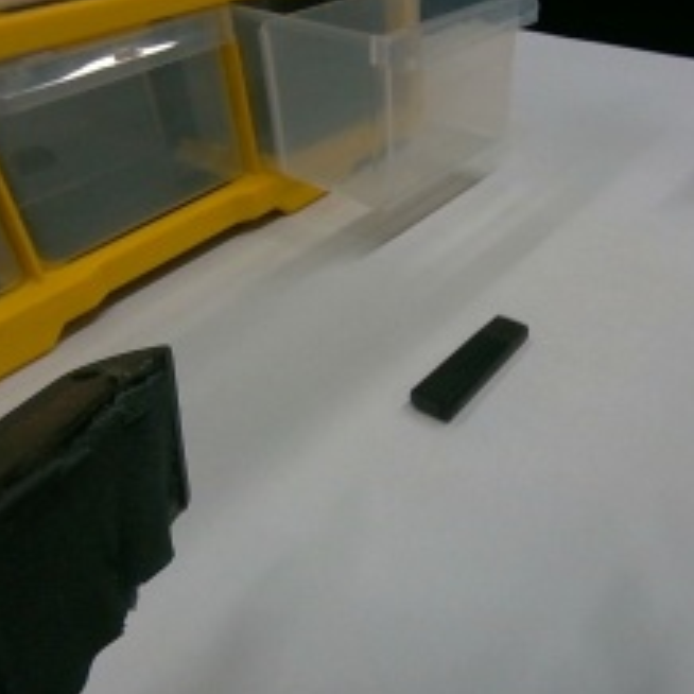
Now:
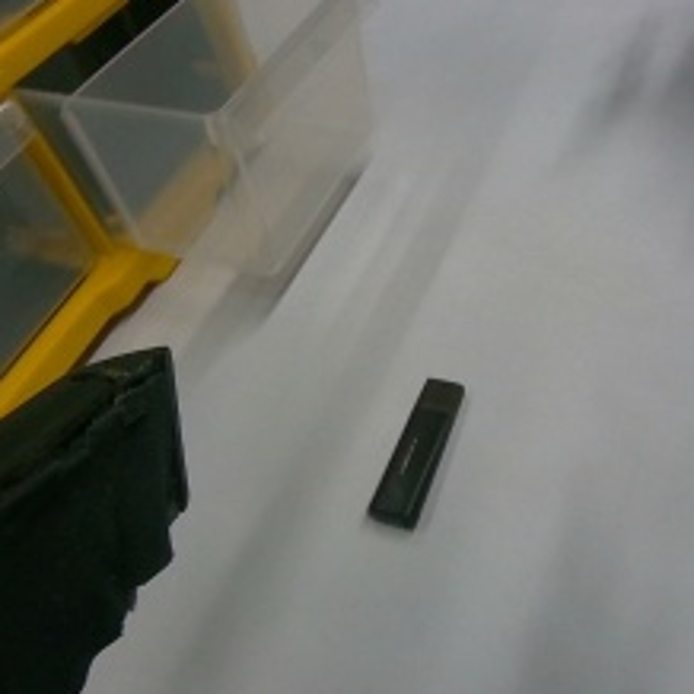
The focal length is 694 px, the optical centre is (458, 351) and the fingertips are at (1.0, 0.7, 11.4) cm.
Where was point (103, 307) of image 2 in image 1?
[235, 208]
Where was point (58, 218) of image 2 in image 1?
[225, 130]
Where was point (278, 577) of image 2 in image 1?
[313, 429]
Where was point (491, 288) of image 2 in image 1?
[576, 272]
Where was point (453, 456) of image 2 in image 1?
[503, 378]
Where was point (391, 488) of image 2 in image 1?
[437, 381]
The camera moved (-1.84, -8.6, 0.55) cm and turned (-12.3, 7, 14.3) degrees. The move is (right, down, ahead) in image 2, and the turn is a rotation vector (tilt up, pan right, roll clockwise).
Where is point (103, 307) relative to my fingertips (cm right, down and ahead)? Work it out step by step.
Match in image 1: (235, 208)
Lens distortion: small
Corrected for the turn = (235, 208) rotated by (12.3, -7, -14.3) degrees = (67, 112)
Parallax in y = 112 - 307 = -195 px
Pixels from centre = 112 - 351 = -239 px
Depth = (focal length * move down - pixels from centre * move ahead) / parallax = (694 * (-8.6) - (-239) * 0.55) / (-195) = (-5968.4 - (-131.45)) / (-195) = -5836.95 / (-195) = 29.9 cm
Right of the camera = (x - centre x) * depth / focal length = (103 - 458) * 29.9 / 694 = -15.3 cm
Down from the camera = (y - centre y) * depth / focal length = (307 - 351) * 29.9 / 694 = -1.9 cm
Offset = (right, down, depth) - fingertips = (-15.3, -1.9, 29.9) - (1.0, 0.7, 11.4) = (-16.3, -2.6, 18.5) cm
Would the fingertips close on that exact spot? no
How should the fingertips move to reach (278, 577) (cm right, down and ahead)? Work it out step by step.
Match in image 1: (313, 429)
Lens distortion: small
Corrected for the turn = (313, 429) rotated by (12.3, -7, -14.3) degrees = (230, 326)
Parallax in y = 326 - 577 = -251 px
Pixels from centre = 326 - 351 = -25 px
Depth = (focal length * move down - pixels from centre * move ahead) / parallax = (694 * (-8.6) - (-25) * 0.55) / (-251) = (-5968.4 - (-13.75)) / (-251) = -5954.65 / (-251) = 23.7 cm
Right of the camera = (x - centre x) * depth / focal length = (278 - 458) * 23.7 / 694 = -6.1 cm
Down from the camera = (y - centre y) * depth / focal length = (577 - 351) * 23.7 / 694 = 7.7 cm
Offset = (right, down, depth) - fingertips = (-6.1, 7.7, 23.7) - (1.0, 0.7, 11.4) = (-7.1, 7.0, 12.3) cm
Would the fingertips close on that exact spot? no
